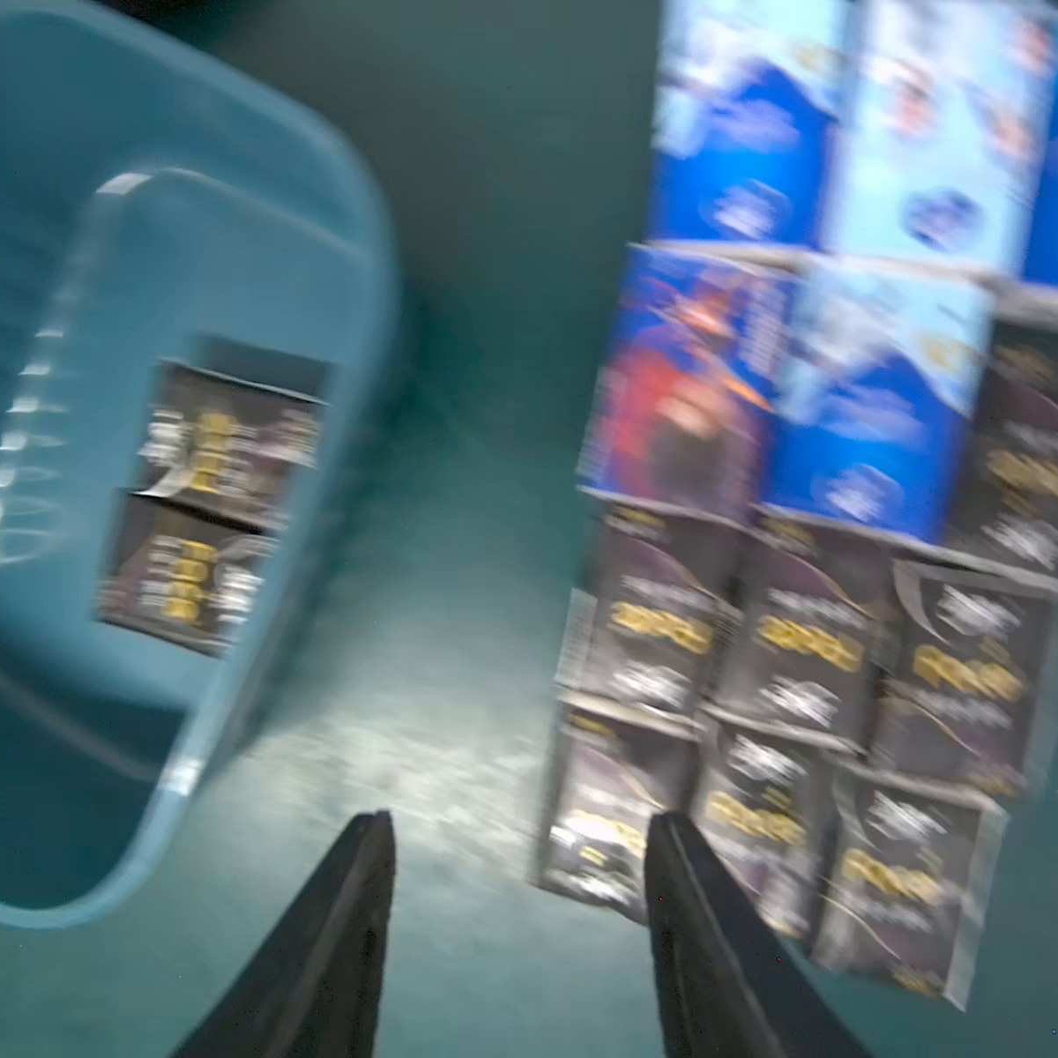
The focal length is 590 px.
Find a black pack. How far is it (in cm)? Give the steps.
Location: (971, 692)
Opposite edges: (958, 782), (989, 575)
Size in pixels = √((989 - 958)² + (782 - 575)²) = 209 px
Physical size ≈ 6.3 cm
Distance from the camera = focal length · physical size / size in pixels = 590 · 6.3 / 209 = 17.8 cm
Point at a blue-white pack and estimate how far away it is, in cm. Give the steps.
Location: (747, 71)
Opposite edges: (656, 113), (831, 132)
Size in pixels = √((831 - 656)² + (132 - 113)²) = 176 px
Physical size ≈ 5.3 cm
Distance from the camera = focal length · physical size / size in pixels = 590 · 5.3 / 176 = 17.8 cm
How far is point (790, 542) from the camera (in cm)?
19.4
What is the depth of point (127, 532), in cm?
22.8
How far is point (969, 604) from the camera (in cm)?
18.8
